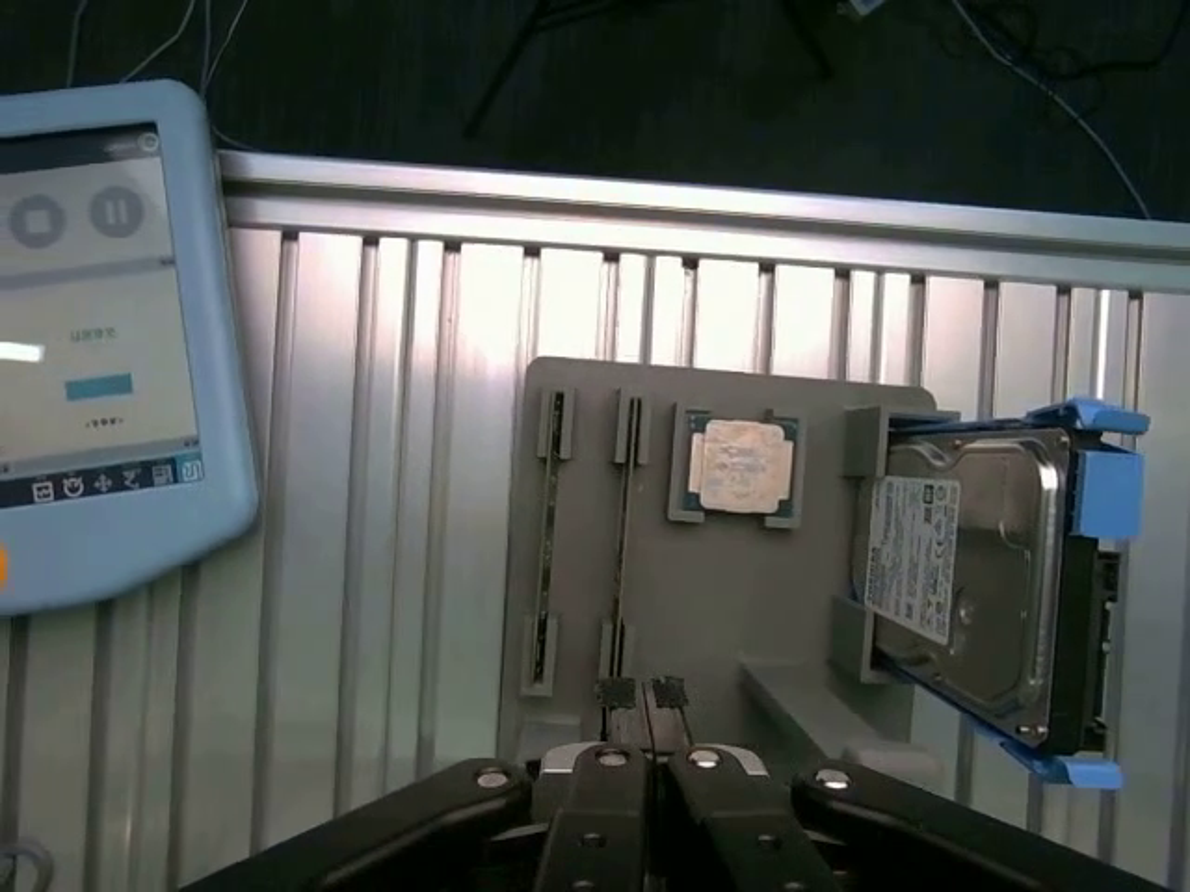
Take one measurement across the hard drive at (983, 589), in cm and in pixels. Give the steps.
Physical span ≈ 10.1 cm
Endpoints: (983, 430), (983, 720)
Span in the image = 720 - 430 = 290 px
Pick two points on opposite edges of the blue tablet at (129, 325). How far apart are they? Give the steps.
Physical span ≈ 22.2 cm
Endpoints: (129, 84), (129, 588)
Span in the image = 588 - 84 = 504 px
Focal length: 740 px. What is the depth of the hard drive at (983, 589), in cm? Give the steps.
Depth = focal length × physical span / span in the image = 740 × 10.1 / 290 = 25.8 cm
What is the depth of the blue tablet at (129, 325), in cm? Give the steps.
Depth = focal length × physical span / span in the image = 740 × 22.2 / 504 = 32.6 cm
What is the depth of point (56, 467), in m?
0.32
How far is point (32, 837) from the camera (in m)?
0.35
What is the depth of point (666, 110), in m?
1.19
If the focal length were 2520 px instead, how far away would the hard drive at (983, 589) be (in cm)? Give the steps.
Depth = focal length × physical span / span in the image = 2520 × 10.1 / 290 = 87.8 cm
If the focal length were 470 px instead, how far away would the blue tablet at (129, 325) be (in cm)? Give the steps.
Depth = focal length × physical span / span in the image = 470 × 22.2 / 504 = 20.7 cm
